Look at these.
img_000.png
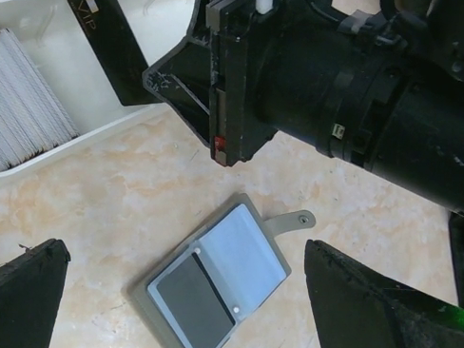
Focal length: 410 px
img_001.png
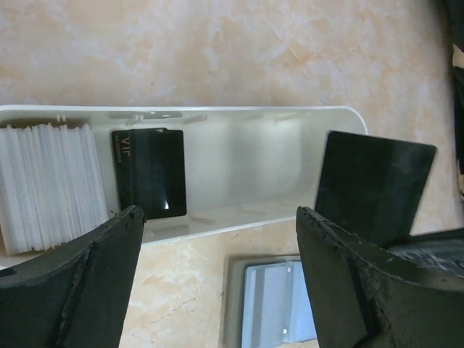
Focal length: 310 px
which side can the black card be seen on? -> left
